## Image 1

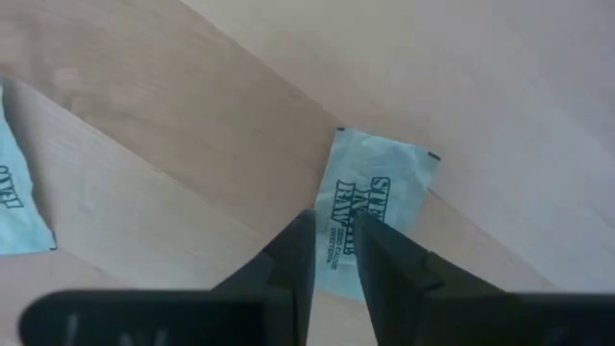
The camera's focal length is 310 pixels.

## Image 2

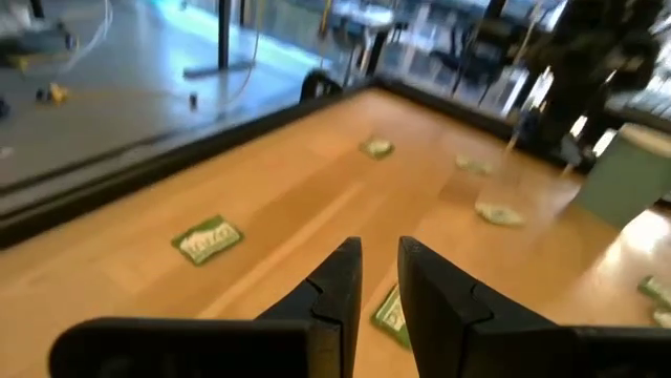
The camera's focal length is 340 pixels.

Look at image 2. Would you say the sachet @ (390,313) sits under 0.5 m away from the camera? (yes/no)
yes
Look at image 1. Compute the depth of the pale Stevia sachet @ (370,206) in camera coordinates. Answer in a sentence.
The pale Stevia sachet @ (370,206) is at a depth of 0.104 m.
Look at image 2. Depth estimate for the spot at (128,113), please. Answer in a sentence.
The depth at the spot at (128,113) is 2.020 m.
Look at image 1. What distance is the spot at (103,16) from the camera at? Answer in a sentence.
Looking through the camera, the spot at (103,16) is about 0.088 m away.
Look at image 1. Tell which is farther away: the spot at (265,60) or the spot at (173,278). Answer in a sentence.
Of the spot at (265,60) and the spot at (173,278), the more remote from the camera is the spot at (173,278).
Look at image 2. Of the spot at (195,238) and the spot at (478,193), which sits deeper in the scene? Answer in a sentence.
Looking at the spot at (195,238) and the spot at (478,193), the one further back is the spot at (478,193).
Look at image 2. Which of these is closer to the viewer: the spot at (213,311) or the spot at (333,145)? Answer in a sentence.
Between the spot at (213,311) and the spot at (333,145), the lens is nearest to the spot at (213,311).
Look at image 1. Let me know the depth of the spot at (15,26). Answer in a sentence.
The spot at (15,26) is at a depth of 0.088 m.
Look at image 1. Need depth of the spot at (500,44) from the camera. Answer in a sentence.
The distance between the lens and the spot at (500,44) is 0.093 m.
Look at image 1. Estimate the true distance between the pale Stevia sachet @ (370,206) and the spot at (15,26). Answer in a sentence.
Going straight from the pale Stevia sachet @ (370,206) to the spot at (15,26) covers 0.118 m.
